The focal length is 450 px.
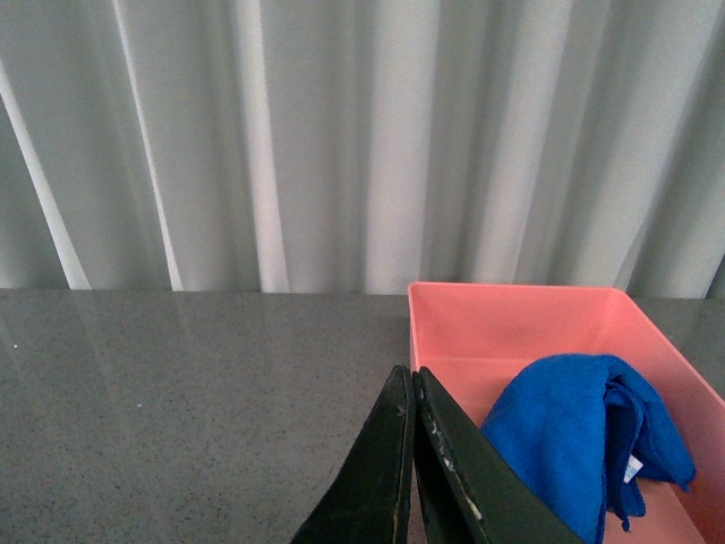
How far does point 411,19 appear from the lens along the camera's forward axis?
0.517 metres

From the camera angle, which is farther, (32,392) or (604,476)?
(32,392)

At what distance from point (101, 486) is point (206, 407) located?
0.395 ft

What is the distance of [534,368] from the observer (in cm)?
41.4

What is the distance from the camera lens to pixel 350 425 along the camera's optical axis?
1.554ft

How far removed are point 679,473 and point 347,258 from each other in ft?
1.609

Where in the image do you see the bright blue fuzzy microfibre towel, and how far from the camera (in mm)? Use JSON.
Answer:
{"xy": [579, 438], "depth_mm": 337}

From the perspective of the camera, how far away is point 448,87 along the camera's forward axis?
572 mm

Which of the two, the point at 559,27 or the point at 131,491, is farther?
the point at 559,27

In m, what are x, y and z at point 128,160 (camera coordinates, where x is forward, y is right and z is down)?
(0.648, -0.339, -0.169)

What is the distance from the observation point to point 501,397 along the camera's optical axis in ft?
1.408

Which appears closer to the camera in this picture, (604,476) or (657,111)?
(604,476)

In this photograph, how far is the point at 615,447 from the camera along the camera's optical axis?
362mm

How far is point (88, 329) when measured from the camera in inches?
24.54

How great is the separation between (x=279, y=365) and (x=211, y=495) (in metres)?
0.183

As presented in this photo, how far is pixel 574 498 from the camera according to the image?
12.49 inches

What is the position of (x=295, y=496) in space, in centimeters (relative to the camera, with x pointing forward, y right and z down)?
(40.0, -6.0, 19.6)

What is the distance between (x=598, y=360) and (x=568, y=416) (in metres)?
0.050
